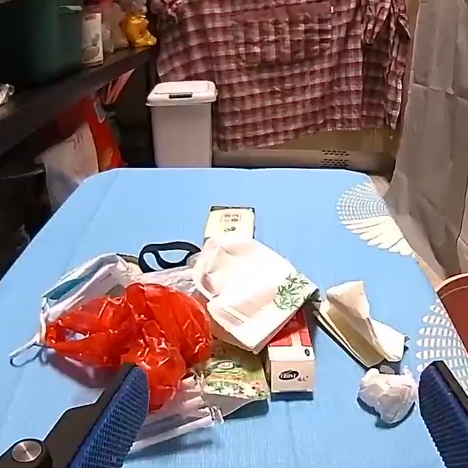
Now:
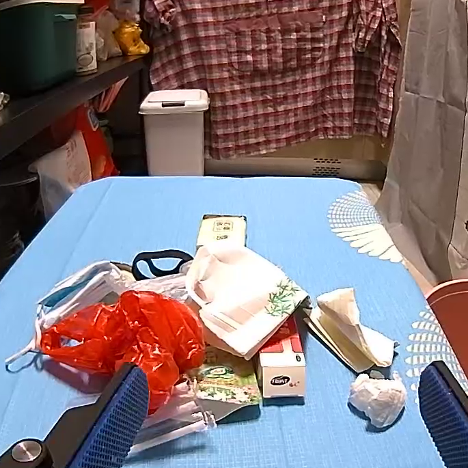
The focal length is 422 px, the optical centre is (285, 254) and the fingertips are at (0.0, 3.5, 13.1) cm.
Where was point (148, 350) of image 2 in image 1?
[154, 344]
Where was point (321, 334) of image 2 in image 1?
[330, 328]
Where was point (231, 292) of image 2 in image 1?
[239, 285]
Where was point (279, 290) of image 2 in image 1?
[288, 283]
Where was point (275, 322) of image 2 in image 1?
[284, 316]
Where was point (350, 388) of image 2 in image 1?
[360, 383]
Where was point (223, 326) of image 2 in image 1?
[230, 319]
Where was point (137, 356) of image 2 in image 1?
[143, 351]
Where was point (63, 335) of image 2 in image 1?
[68, 329]
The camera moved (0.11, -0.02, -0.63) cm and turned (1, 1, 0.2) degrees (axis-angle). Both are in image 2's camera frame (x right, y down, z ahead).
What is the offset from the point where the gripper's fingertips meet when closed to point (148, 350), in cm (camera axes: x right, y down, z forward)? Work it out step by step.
Match in image 1: (154, 344)
Lens distortion: small
Without the rotation = (154, 344) rotated by (-1, -1, -0.2) degrees = (146, 353)
Parallax in y = 353 - 350 = 3 px, too small to triangulate
Estimated depth ≈ 25.8 cm
Right of the camera ≈ -8.9 cm
Down from the camera ≈ 6.2 cm
Offset = (right, down, depth) - fingertips = (-8.9, 6.2, 25.8) - (0.0, 3.5, 13.1) = (-8.9, 2.7, 12.7) cm
If I closed now, would that point be between the fingertips? no
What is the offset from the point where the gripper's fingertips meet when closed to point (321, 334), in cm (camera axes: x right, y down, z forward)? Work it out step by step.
Match in image 1: (330, 328)
Lens distortion: small
Without the rotation = (330, 328) rotated by (-1, -1, -0.2) degrees = (323, 335)
Parallax in x = 323 - 321 = 2 px, too small to triangulate
Estimated depth ≈ 37.1 cm
Right of the camera = (x - centre x) · depth / focal length = (321 - 285) · 37.1 / 422 = 3.2 cm
Down from the camera = (y - centre y) · depth / focal length = (334 - 254) · 37.1 / 422 = 7.0 cm
Offset = (right, down, depth) - fingertips = (3.2, 7.0, 37.1) - (0.0, 3.5, 13.1) = (3.2, 3.5, 24.0) cm
If I closed now, would that point be between the fingertips? no
